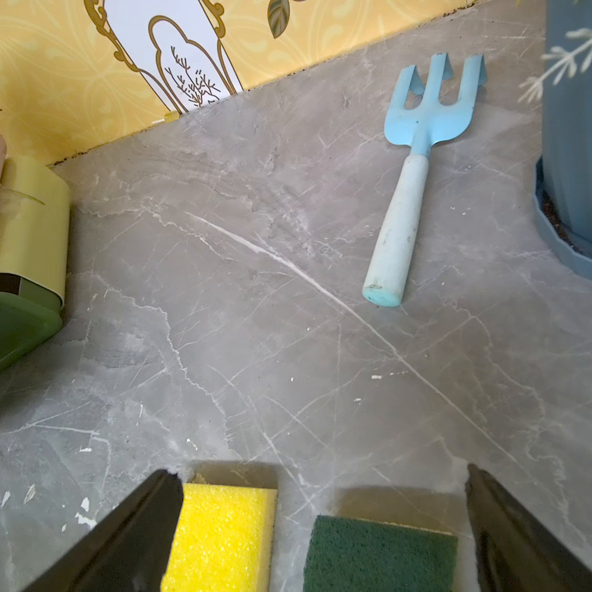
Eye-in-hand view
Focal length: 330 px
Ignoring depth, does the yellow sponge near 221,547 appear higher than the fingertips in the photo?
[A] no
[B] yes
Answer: A
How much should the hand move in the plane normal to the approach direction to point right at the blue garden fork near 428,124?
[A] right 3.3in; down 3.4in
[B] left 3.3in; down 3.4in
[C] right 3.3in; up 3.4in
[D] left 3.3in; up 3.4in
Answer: C
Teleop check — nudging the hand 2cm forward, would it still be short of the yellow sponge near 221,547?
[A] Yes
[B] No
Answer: A
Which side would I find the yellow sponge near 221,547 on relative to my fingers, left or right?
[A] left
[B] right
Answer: A
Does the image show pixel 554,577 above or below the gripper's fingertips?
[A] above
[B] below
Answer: B
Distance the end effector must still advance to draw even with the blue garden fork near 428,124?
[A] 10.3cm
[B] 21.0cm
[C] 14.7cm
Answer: B
